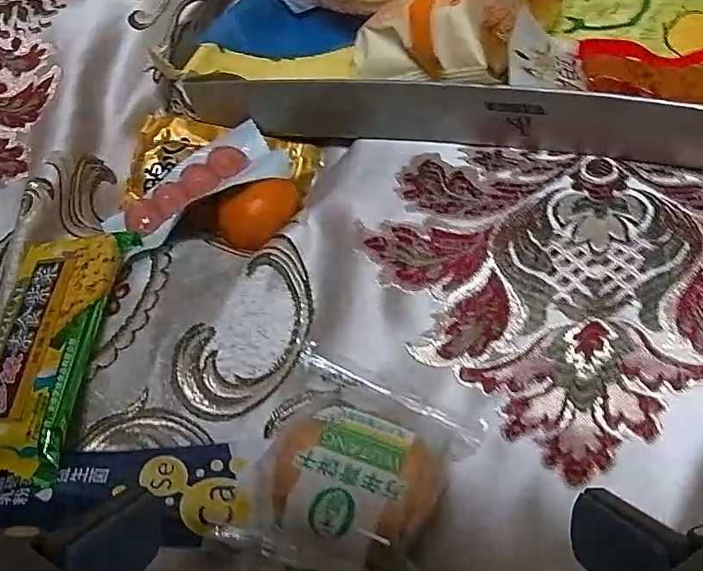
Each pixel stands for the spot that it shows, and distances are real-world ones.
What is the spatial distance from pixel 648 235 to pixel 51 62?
0.304m

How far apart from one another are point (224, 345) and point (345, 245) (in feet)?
0.188

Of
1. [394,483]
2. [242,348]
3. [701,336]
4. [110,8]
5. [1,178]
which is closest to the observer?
[394,483]

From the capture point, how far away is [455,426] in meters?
0.209

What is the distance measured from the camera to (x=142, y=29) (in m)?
0.349

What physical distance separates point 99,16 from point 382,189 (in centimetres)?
21.8

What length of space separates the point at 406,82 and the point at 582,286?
10.7cm

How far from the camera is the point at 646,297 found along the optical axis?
0.668 feet

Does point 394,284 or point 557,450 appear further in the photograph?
point 394,284

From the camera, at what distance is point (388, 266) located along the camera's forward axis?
23.3 centimetres

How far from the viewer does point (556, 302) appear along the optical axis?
214 millimetres

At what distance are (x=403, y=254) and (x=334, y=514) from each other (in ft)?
0.333

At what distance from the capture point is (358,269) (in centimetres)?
23.4

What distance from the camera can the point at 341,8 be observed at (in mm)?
354

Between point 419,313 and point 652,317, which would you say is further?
point 419,313

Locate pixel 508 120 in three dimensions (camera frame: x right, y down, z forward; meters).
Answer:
(0.062, -0.066, 0.245)

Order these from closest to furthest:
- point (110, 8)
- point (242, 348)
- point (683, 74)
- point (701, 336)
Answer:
1. point (701, 336)
2. point (242, 348)
3. point (683, 74)
4. point (110, 8)

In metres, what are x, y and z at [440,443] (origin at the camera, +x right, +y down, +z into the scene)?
(0.029, 0.051, 0.205)

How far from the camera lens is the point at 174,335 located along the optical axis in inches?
9.11

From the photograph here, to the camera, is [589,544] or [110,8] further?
[110,8]

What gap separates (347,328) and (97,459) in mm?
98

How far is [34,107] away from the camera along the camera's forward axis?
0.999ft

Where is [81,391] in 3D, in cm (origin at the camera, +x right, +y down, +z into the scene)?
(-10.0, 3.8, 22.2)
